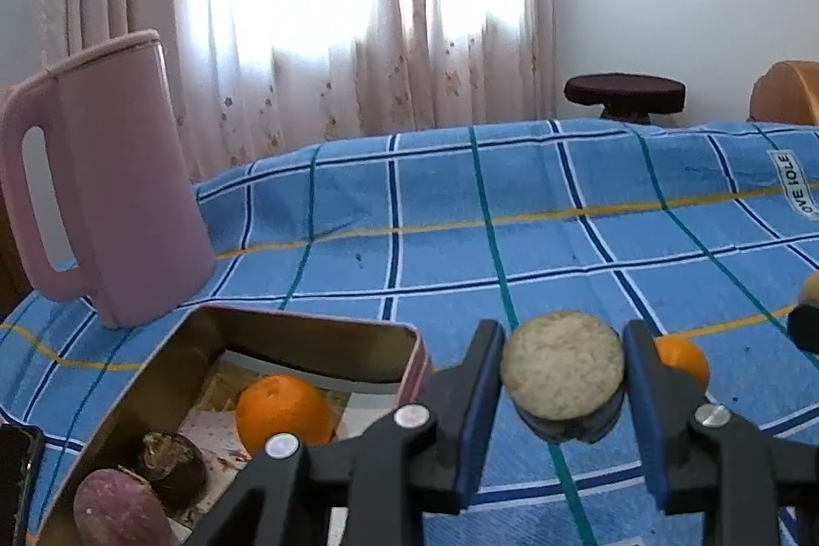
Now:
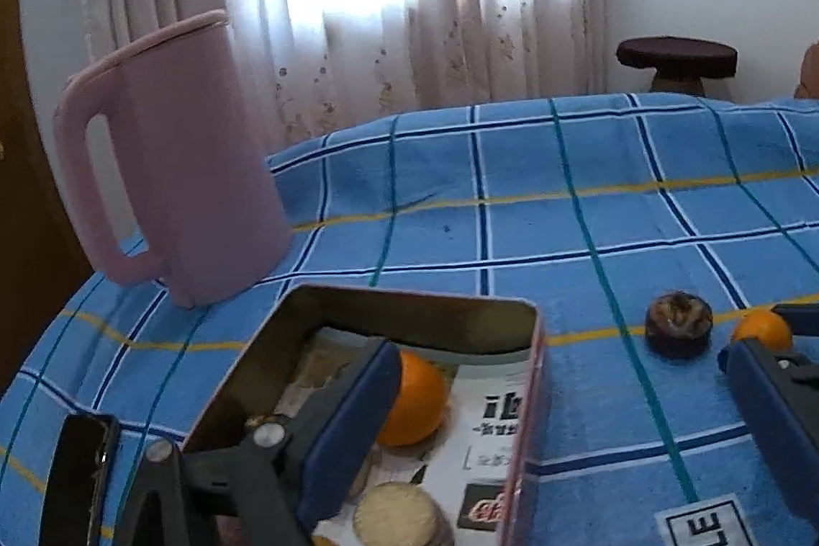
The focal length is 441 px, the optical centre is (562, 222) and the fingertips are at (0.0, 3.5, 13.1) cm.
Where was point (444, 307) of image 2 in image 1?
[336, 331]
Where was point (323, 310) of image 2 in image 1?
[221, 332]
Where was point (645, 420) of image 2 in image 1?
[539, 455]
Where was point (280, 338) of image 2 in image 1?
[182, 360]
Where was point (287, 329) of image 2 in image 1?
[189, 350]
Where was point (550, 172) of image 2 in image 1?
[466, 200]
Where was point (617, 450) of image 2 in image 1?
[507, 487]
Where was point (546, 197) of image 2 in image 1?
[461, 225]
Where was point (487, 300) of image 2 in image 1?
[376, 324]
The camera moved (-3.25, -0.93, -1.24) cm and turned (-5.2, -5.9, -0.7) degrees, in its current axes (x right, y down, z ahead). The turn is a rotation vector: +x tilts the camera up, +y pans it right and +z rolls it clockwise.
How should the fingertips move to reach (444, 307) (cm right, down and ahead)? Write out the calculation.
Same point in image 1: (336, 331)
Lens distortion: too large to triangulate
Depth by eye ≈ 21.4 cm
Right of the camera ≈ -5.9 cm
Down from the camera ≈ 4.3 cm
Offset = (right, down, depth) - fingertips = (-5.9, 4.3, 21.4) - (0.0, 3.5, 13.1) = (-5.9, 0.8, 8.3) cm
If I closed now, would that point be between the fingertips? no
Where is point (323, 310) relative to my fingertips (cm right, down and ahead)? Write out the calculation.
Same point in image 1: (221, 332)
Lens distortion: too large to triangulate
Depth by eye ≈ 22.9 cm
Right of the camera ≈ -14.1 cm
Down from the camera ≈ 5.2 cm
Offset = (right, down, depth) - fingertips = (-14.1, 5.2, 22.9) - (0.0, 3.5, 13.1) = (-14.1, 1.7, 9.8) cm
If I closed now, would that point be between the fingertips? no
